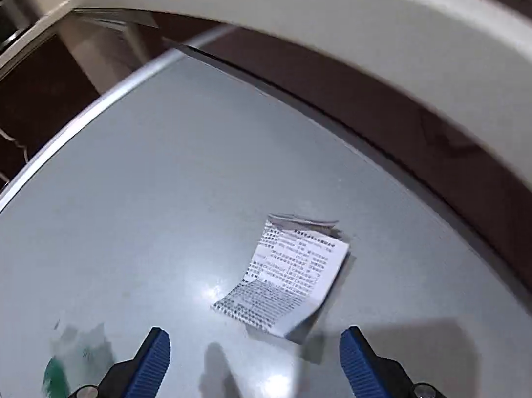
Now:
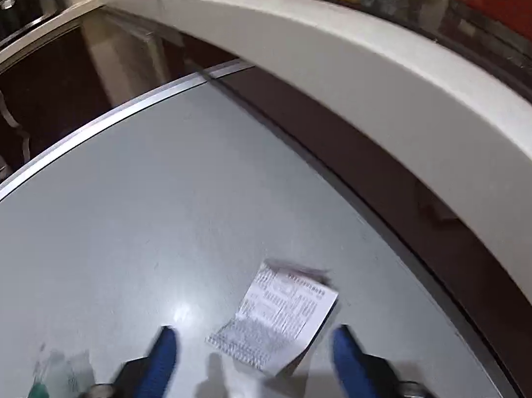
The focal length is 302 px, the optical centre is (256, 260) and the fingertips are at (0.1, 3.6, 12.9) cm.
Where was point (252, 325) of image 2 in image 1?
[261, 287]
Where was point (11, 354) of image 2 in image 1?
[30, 343]
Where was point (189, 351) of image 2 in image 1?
[198, 322]
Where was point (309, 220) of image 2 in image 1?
[312, 171]
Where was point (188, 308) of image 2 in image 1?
[195, 278]
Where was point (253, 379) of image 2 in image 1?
[265, 344]
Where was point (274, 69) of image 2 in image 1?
[248, 23]
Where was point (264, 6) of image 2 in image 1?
out of view
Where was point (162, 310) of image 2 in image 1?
[170, 283]
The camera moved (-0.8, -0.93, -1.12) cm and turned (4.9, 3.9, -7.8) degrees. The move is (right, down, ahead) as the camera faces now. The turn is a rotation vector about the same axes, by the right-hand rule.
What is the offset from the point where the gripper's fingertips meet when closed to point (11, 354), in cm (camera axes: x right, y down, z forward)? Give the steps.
Match in image 1: (30, 343)
Lens distortion: too large to triangulate
Depth by eye ~ 16.5 cm
Right of the camera ~ -18.7 cm
Down from the camera ~ 7.2 cm
From the fingertips = (right, down, depth) - fingertips = (-18.7, 7.2, 16.5) - (0.1, 3.6, 12.9) = (-18.8, 3.6, 3.6) cm
Between the fingers? no
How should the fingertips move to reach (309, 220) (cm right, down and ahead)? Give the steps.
Match in image 1: (312, 171)
Lens distortion: too large to triangulate
Depth by eye ~ 19.7 cm
Right of the camera = (x - centre x) * depth / focal length = (309 - 256) * 19.7 / 302 = 3.5 cm
Down from the camera = (y - centre y) * depth / focal length = (220 - 260) * 19.7 / 302 = -2.6 cm
From the fingertips = (right, down, depth) - fingertips = (3.5, -2.6, 19.7) - (0.1, 3.6, 12.9) = (3.4, -6.2, 6.8) cm
Between the fingers? no
